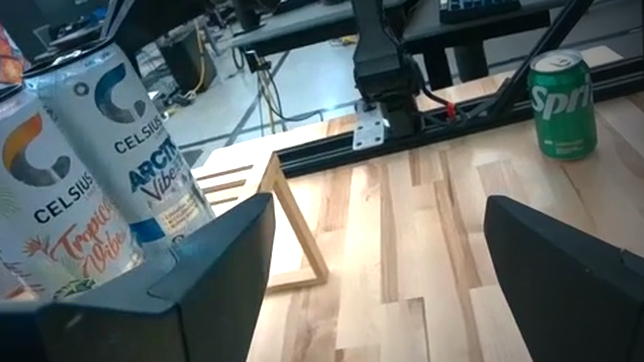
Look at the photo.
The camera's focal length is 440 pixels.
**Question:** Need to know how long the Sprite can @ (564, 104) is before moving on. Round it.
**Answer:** 13 centimeters

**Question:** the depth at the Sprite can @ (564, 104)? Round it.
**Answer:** 49 centimeters

